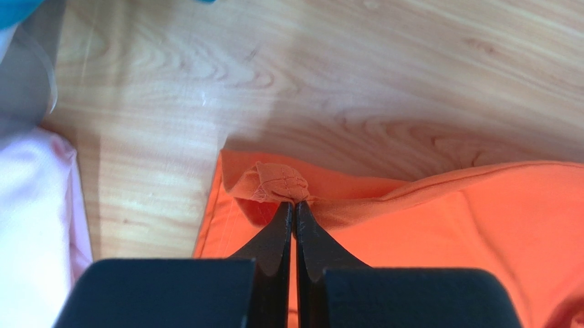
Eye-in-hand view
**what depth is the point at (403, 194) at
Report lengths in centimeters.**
22.2

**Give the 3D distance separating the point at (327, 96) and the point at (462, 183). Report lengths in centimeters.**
12.5

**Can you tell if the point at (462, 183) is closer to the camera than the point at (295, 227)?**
No

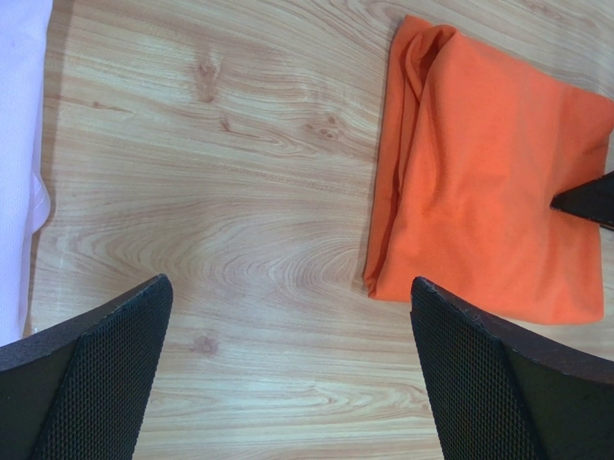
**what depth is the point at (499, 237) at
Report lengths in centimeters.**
31.7

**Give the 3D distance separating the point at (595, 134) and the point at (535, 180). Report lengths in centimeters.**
8.6

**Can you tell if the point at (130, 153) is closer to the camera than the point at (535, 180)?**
Yes

